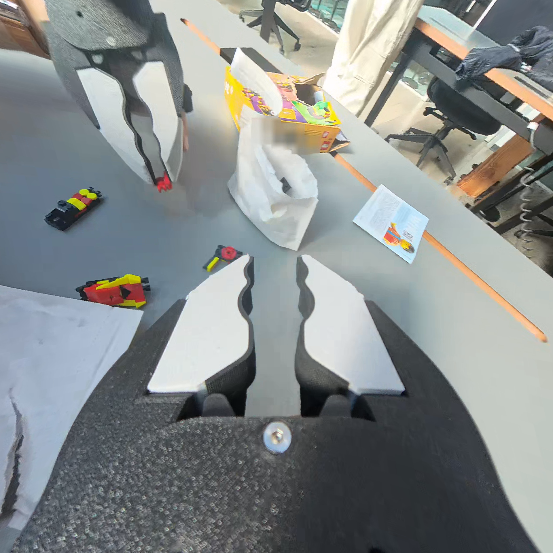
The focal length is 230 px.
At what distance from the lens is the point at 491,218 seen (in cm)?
192.4

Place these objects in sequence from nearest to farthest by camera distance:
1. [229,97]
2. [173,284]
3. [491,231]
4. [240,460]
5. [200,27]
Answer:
[240,460] → [173,284] → [229,97] → [491,231] → [200,27]

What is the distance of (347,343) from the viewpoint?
0.247 ft

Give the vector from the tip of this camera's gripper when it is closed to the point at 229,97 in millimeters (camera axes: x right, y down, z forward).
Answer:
(-77, -283, 237)

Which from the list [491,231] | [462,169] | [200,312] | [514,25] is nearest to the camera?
[200,312]

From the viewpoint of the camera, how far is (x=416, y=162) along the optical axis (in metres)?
2.023

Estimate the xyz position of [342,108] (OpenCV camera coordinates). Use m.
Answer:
(0.146, -0.375, 0.518)

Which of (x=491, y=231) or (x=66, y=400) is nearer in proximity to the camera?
(x=66, y=400)

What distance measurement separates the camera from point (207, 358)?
0.228ft

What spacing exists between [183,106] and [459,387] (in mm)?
418

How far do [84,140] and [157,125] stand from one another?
15.2 cm

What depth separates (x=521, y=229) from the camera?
6.512ft

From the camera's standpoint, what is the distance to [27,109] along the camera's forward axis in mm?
278

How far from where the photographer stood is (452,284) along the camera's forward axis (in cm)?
34.3

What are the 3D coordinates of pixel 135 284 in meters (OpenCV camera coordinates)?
(-0.121, 0.007, 0.199)

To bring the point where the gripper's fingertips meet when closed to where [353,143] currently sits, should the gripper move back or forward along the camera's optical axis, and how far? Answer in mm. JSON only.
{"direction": "forward", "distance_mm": 315}

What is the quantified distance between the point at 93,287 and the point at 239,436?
20.3 centimetres

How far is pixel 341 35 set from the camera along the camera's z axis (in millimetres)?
1162

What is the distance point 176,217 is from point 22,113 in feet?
0.734

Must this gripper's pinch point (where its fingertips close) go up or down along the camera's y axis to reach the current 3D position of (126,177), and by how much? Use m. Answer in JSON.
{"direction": "up", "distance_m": 0.106}

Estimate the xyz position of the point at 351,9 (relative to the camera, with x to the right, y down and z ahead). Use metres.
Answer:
(0.349, -1.246, 1.083)

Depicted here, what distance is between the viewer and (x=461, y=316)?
31.8 centimetres

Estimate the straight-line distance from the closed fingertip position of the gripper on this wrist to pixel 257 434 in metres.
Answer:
0.103

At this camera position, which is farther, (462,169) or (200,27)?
(462,169)

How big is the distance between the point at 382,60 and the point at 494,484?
5.307ft

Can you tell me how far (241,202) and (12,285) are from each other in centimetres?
22.4

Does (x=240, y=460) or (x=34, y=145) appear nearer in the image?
(x=240, y=460)
